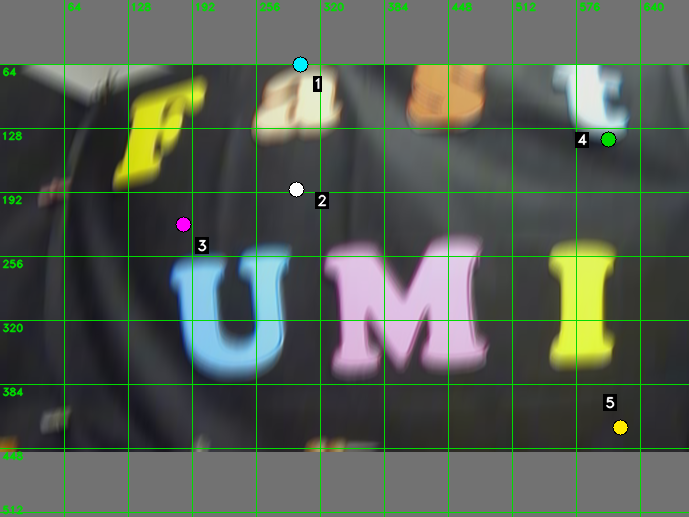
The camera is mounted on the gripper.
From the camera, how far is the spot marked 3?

~1055mm.

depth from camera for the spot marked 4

~950mm.

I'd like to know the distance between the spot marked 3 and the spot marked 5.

~1263mm.

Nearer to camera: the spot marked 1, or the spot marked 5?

The spot marked 5.

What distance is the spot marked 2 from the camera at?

~1032mm.

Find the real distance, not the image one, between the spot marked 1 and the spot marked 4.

~888mm.

